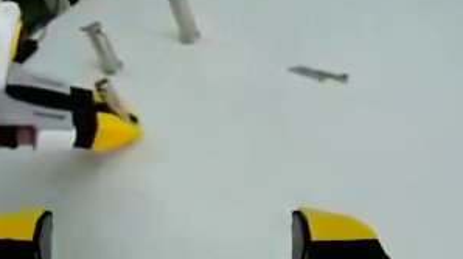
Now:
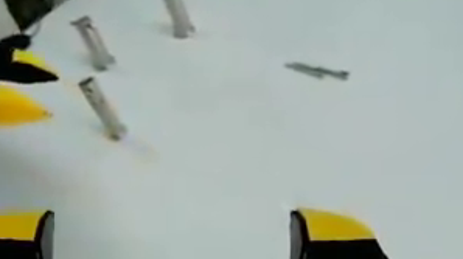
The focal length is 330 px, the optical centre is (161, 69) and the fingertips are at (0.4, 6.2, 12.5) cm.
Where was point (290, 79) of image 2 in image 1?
[292, 83]
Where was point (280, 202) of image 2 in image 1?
[282, 203]
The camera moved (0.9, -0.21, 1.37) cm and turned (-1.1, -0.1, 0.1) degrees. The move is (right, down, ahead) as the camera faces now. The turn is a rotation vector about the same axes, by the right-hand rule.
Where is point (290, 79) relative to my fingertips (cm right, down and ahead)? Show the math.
In image 1: (292, 83)
Lens distortion: small
Corrected for the turn = (292, 83) rotated by (1.1, 0.1, -0.1) degrees = (293, 76)
Disparity in x = 293 - 290 = 3 px, too small to triangulate
Depth by eye: about 26.8 cm
Right of the camera: about 11.1 cm
Down from the camera: about 0.9 cm
From the fingertips = (right, down, depth) - fingertips = (11.1, 0.9, 26.8) - (0.4, 6.2, 12.5) = (10.7, -5.3, 14.3) cm
If I closed now, would that point be between the fingertips? no
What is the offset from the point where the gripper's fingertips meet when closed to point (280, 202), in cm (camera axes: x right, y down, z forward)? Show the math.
In image 1: (282, 203)
Lens distortion: too large to triangulate
Depth by eye: about 18.5 cm
Right of the camera: about 7.4 cm
Down from the camera: about 8.3 cm
From the fingertips = (right, down, depth) - fingertips = (7.4, 8.3, 18.5) - (0.4, 6.2, 12.5) = (7.0, 2.1, 6.0) cm
If I closed now, would that point be between the fingertips? no
